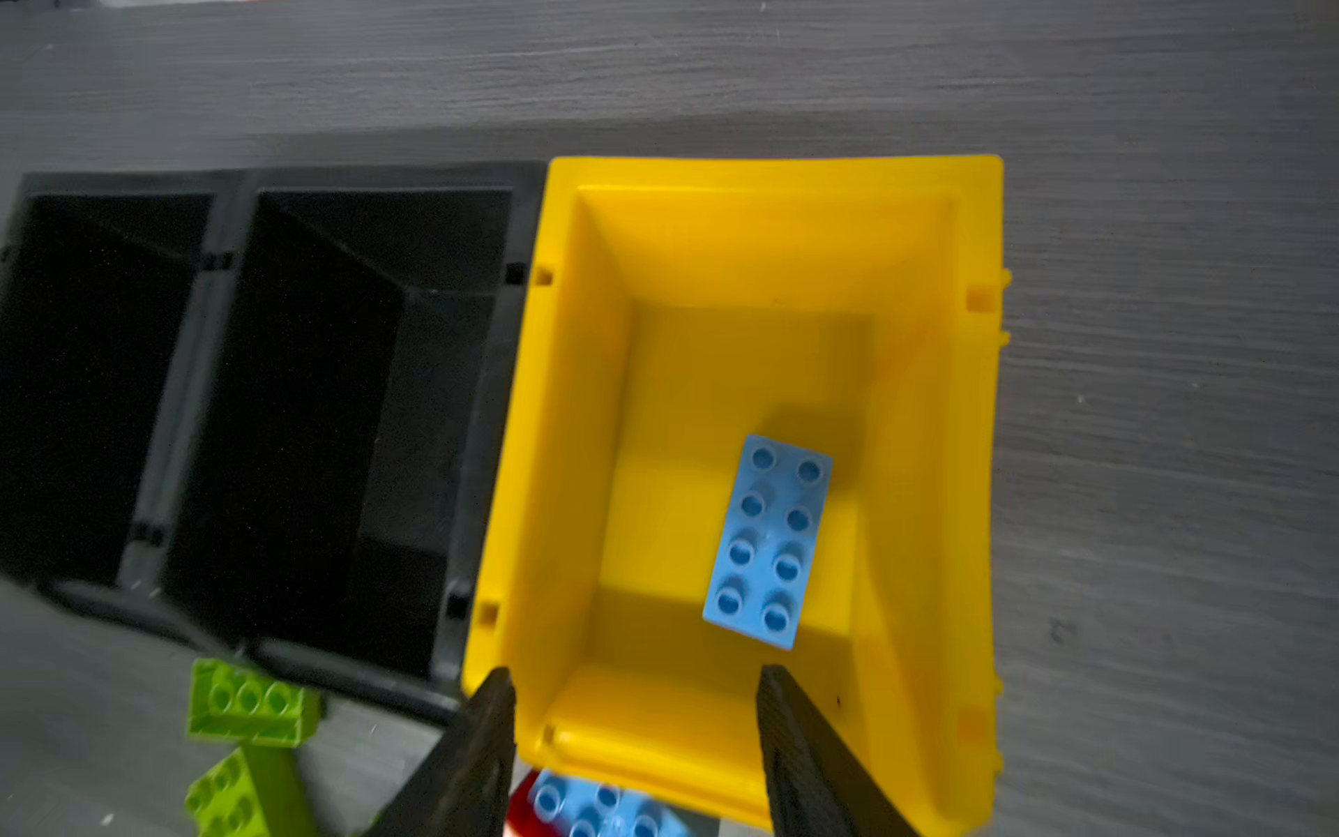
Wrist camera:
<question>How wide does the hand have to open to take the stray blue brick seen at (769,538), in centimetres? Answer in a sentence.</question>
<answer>The width across the stray blue brick seen at (769,538) works out to 3.1 centimetres.</answer>
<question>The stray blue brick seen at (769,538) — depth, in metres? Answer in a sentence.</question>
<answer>The stray blue brick seen at (769,538) is at a depth of 0.160 metres.</answer>
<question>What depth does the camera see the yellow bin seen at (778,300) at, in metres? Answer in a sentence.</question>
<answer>The z-distance from the camera to the yellow bin seen at (778,300) is 0.186 metres.</answer>
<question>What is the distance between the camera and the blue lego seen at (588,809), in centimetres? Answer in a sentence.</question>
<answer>The blue lego seen at (588,809) sits 16.6 centimetres from the camera.</answer>
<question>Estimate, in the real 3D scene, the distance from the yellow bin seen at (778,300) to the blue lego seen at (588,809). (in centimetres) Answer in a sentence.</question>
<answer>The distance of the yellow bin seen at (778,300) from the blue lego seen at (588,809) is about 18.9 centimetres.</answer>
